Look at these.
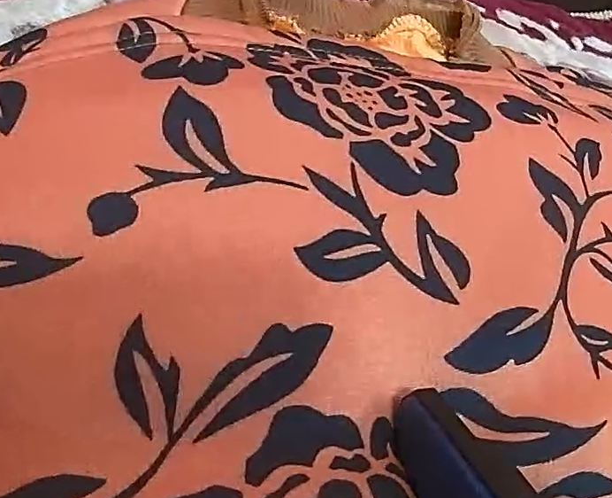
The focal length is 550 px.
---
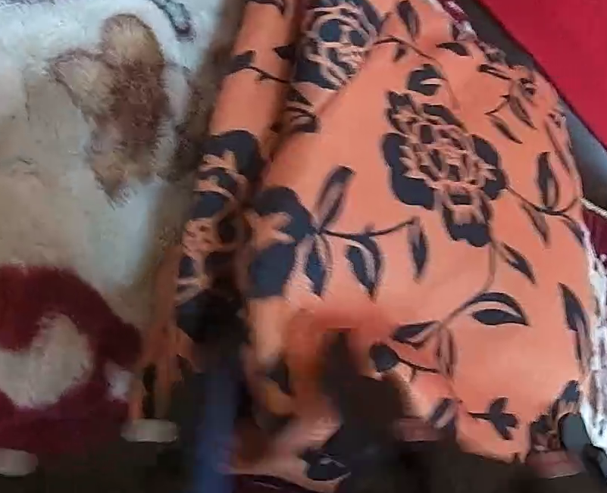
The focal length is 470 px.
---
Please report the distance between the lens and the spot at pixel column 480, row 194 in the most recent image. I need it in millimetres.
192 millimetres
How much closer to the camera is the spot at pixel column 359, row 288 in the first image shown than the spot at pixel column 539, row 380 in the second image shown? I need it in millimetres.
61 millimetres
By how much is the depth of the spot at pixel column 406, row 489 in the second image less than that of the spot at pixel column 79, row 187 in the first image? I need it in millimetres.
41 millimetres
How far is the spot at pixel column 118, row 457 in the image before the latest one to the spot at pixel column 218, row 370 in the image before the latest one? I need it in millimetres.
24 millimetres
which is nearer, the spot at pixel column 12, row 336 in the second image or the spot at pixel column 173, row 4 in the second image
the spot at pixel column 12, row 336 in the second image
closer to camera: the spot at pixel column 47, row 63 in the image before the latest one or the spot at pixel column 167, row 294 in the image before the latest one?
the spot at pixel column 167, row 294 in the image before the latest one
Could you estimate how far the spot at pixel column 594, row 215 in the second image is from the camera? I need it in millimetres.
641 millimetres
